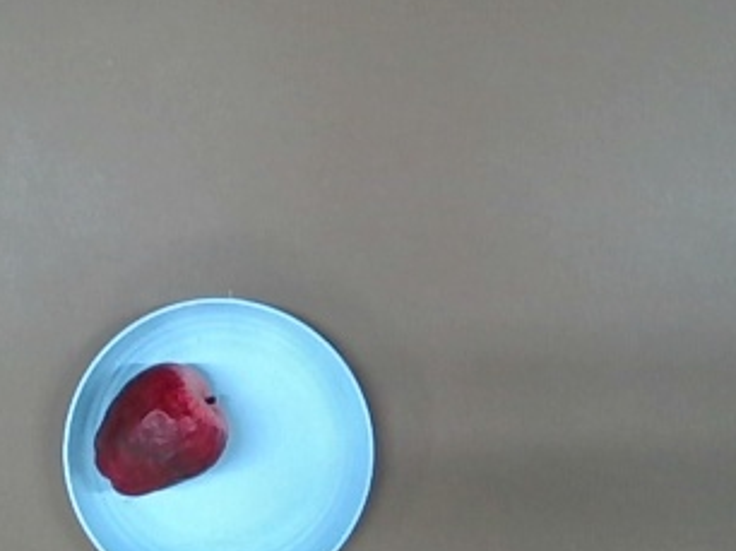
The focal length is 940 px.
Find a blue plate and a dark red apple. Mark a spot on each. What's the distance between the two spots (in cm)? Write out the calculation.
Blue plate: pixel (241, 532), depth ~ 61.2 cm
Dark red apple: pixel (162, 436), depth ~ 54.6 cm
Gap in the image plane ~ 8.4 cm
Depth gap = 61.2 - 54.6 = 6.6 cm
Straight-line distance = sqrt(gap in the image plane**2 + depth gap**2) = sqrt(8.4**2 + 6.6**2) = 10.7 cm
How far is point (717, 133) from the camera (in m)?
0.630
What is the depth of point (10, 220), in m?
0.612
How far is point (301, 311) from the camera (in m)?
0.621
